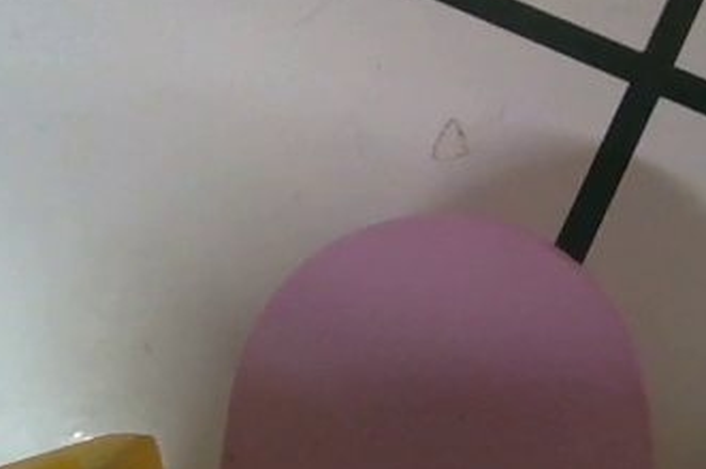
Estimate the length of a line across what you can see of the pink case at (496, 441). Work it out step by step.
True size: about 3.8 cm
Opposite edges: (225, 441), (649, 441)
Size in the image = 649 - 225 = 424 px
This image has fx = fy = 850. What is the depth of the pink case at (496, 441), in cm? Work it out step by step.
Distance = focal length * true size / size in the image = 850 * 3.8 / 424 = 7.6 cm
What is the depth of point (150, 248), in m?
0.11
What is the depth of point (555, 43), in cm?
10.1
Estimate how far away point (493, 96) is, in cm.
10.2
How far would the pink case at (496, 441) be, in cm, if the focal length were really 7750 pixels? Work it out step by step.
Distance = focal length * true size / size in the image = 7750 * 3.8 / 424 = 69.5 cm
